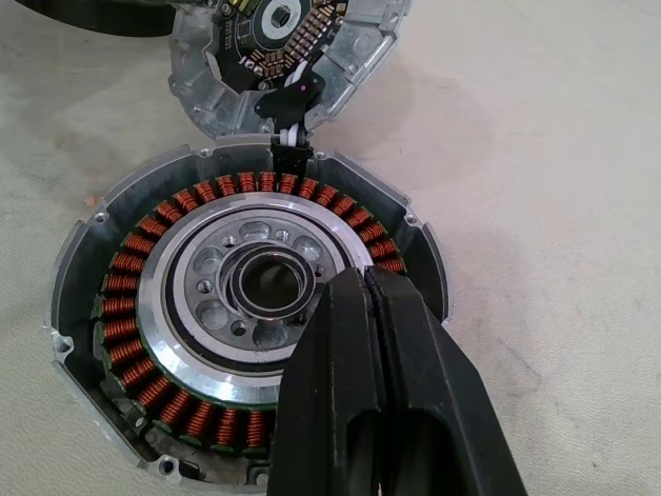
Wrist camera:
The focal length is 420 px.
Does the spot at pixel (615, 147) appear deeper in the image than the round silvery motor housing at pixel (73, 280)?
yes
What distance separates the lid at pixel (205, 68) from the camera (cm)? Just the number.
14.1
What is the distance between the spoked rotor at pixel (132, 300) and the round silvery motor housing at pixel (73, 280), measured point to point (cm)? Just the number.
1.4
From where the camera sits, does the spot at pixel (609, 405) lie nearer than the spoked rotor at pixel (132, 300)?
no
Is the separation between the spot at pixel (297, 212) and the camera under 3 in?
no
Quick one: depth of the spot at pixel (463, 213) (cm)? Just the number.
15.1
